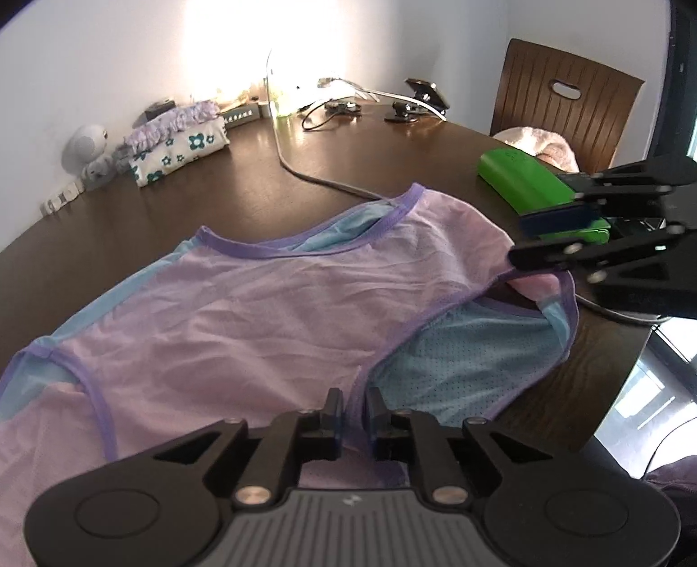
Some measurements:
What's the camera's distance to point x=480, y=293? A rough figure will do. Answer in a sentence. The scene depth at point x=480, y=293 is 0.21 m.
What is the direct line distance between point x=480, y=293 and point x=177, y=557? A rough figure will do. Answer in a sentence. The vector from point x=480, y=293 to point x=177, y=557 has a length of 0.21 m.
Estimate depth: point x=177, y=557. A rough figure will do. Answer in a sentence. Point x=177, y=557 sits 0.03 m from the camera.
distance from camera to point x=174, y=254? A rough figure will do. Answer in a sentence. Seen from the camera, point x=174, y=254 lies at a depth of 0.27 m.
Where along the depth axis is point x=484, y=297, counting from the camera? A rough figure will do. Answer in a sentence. The z-distance from the camera to point x=484, y=297 is 0.21 m.
